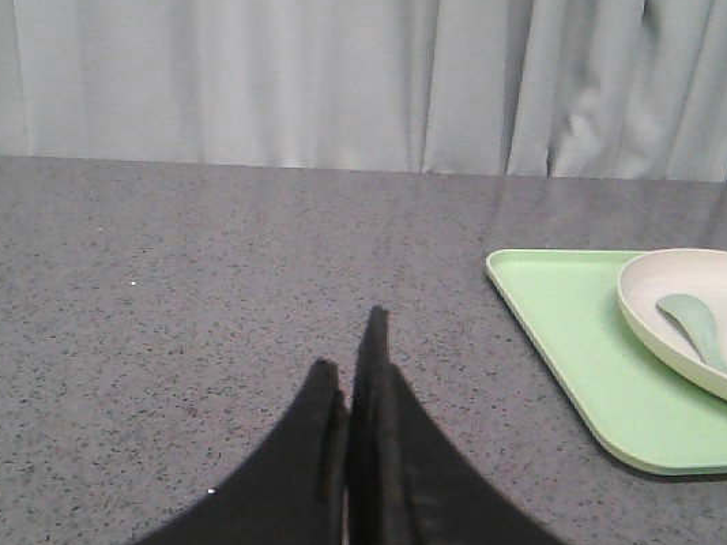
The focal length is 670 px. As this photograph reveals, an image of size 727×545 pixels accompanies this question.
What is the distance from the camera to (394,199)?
730mm

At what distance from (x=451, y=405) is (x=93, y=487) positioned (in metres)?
0.208

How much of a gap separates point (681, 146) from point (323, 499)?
2.981 ft

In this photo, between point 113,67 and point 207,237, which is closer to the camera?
point 207,237

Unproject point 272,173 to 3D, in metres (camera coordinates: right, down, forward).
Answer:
(-0.104, -0.114, 0.765)

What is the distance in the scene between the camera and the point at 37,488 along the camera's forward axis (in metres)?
0.335

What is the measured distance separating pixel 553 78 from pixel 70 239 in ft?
1.833

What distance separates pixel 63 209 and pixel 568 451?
1.608 ft

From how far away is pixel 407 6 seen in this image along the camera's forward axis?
73.0cm

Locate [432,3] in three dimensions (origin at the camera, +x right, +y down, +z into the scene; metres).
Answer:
(0.076, -0.296, 0.733)

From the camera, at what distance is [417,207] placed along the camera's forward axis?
71.2 centimetres

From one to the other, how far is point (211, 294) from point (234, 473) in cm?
44.5

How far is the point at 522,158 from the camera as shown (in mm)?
837

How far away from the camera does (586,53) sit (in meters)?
0.798

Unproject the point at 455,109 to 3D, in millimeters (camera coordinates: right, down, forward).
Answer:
(109, -193, 787)

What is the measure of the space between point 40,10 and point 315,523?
73.9cm

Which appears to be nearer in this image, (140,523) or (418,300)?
(140,523)

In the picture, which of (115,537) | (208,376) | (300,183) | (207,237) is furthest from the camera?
(300,183)

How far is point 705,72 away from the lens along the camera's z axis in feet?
2.685

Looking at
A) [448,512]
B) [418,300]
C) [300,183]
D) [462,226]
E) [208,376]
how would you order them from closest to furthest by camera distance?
[448,512], [208,376], [418,300], [462,226], [300,183]

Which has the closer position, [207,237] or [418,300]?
[418,300]

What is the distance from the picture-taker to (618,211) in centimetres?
76.0

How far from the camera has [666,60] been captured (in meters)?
0.804
